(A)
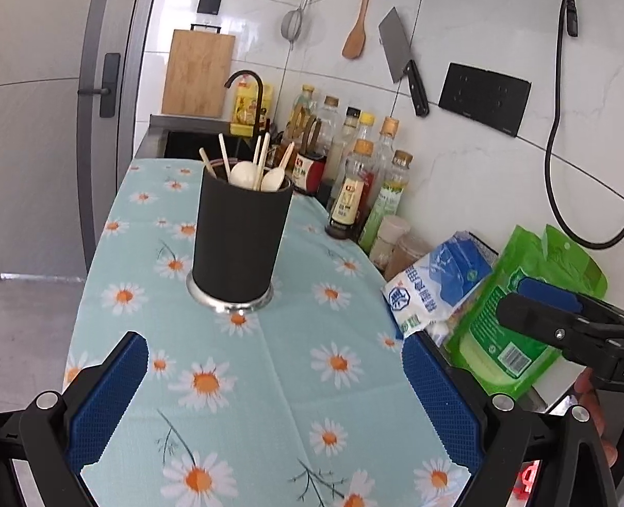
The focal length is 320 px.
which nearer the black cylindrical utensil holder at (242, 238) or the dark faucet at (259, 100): The black cylindrical utensil holder
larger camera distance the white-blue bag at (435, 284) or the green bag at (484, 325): The white-blue bag
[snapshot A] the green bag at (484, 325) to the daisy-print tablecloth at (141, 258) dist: 490 mm
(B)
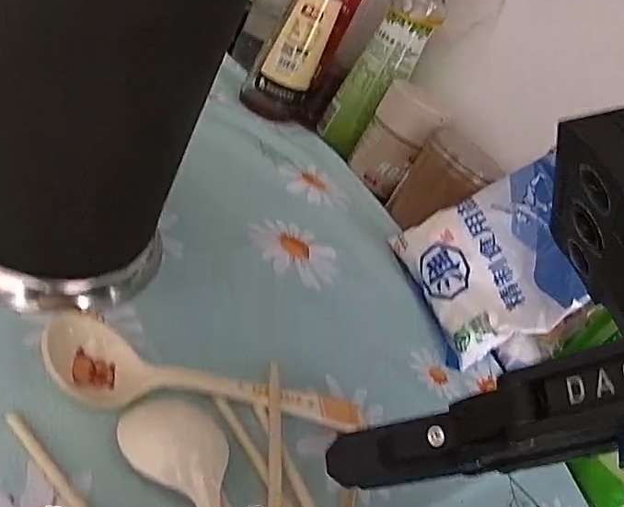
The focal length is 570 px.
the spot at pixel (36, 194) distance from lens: 198 mm
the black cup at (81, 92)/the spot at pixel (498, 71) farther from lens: The spot at pixel (498, 71)
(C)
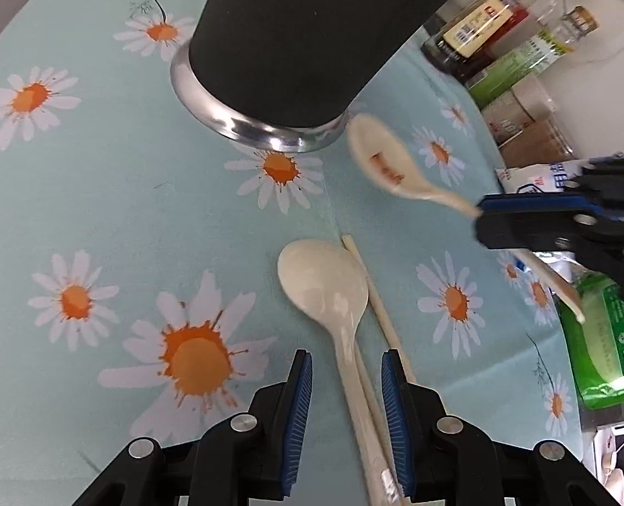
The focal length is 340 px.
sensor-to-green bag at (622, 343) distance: 211 mm
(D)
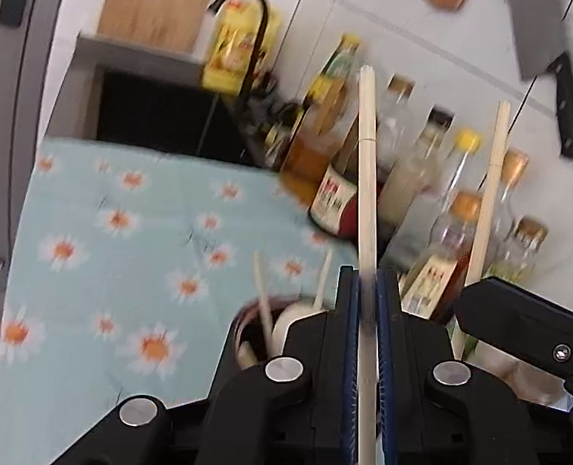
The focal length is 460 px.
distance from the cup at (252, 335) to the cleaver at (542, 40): 471 mm
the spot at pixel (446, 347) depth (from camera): 91 mm
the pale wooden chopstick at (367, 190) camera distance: 132 mm
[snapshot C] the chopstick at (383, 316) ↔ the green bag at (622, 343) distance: 264 mm
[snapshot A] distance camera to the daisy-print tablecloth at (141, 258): 419 mm
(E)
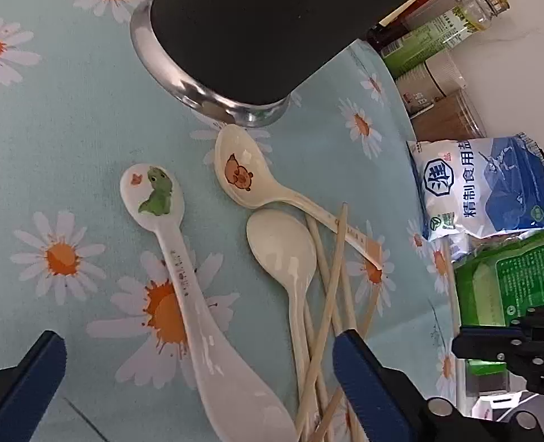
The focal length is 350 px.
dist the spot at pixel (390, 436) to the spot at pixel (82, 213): 133 mm
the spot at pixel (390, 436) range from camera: 73 mm
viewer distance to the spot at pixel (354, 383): 98 mm
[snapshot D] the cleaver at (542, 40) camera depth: 460 mm
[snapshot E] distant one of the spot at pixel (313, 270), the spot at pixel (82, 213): The spot at pixel (313, 270)
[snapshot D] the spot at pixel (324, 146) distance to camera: 733 mm
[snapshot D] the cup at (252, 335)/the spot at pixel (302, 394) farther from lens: The cup at (252, 335)
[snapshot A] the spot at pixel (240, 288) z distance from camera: 379 mm
